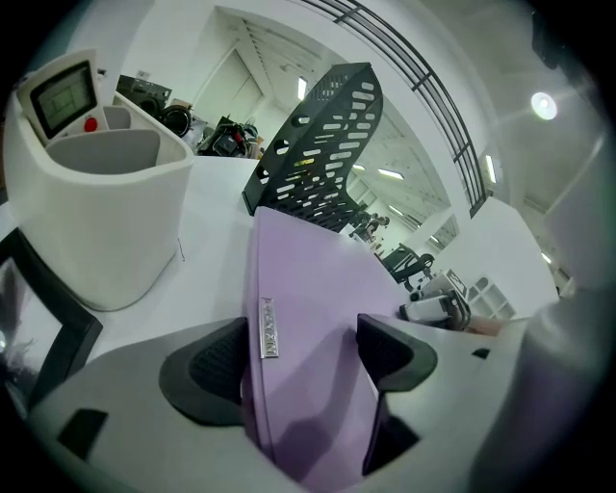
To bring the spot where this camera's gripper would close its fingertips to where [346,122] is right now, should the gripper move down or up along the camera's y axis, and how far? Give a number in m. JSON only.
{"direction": "up", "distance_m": 0.243}

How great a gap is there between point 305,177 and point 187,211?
179 millimetres

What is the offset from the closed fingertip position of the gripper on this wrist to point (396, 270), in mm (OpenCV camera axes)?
(1526, 331, 2043)

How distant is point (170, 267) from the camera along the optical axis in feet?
0.300

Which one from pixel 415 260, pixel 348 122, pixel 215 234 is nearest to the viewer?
pixel 215 234

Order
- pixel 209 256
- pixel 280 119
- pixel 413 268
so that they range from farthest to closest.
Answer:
pixel 280 119
pixel 413 268
pixel 209 256

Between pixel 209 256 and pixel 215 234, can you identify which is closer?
pixel 209 256

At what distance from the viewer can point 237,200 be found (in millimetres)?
235

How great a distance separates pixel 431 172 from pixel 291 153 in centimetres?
316.0

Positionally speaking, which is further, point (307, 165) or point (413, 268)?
point (413, 268)

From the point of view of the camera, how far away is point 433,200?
2861mm

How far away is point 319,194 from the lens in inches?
10.56

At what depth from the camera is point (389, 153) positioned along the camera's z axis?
2892 mm

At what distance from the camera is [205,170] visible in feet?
0.807

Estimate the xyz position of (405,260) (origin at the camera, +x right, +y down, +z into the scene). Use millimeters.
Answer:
(1657, 220, 2066)

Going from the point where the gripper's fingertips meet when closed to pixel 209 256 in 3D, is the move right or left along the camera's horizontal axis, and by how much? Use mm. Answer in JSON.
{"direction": "left", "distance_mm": 97}

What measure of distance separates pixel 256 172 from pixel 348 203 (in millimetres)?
217

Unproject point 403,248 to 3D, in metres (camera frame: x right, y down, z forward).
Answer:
(1.700, 0.034, 2.177)

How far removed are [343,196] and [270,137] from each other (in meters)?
6.949

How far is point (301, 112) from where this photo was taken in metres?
0.173

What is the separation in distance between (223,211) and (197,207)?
0.037 meters

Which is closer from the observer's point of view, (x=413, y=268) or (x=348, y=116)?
(x=348, y=116)

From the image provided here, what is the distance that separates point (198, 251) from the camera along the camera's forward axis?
12.0cm

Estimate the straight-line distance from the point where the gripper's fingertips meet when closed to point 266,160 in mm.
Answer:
233

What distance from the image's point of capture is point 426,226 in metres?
2.381

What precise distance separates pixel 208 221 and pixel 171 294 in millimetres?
102

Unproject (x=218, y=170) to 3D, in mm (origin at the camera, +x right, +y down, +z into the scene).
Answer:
(-193, -175, 285)
